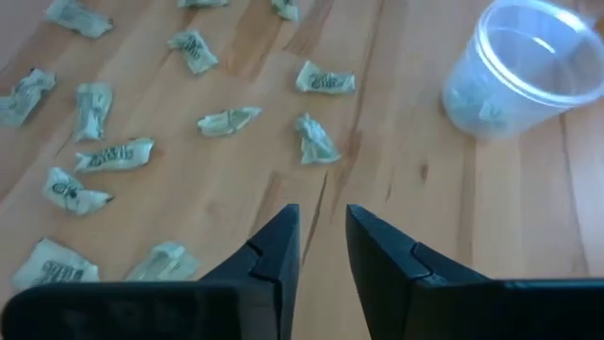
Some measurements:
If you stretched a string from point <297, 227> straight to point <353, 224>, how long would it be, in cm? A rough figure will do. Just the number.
2
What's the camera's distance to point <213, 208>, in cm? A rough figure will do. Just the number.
24
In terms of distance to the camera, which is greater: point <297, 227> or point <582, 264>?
point <582, 264>
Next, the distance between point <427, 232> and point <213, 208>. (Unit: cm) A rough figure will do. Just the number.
17
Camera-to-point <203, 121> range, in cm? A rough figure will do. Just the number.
25
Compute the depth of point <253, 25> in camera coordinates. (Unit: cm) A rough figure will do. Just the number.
32
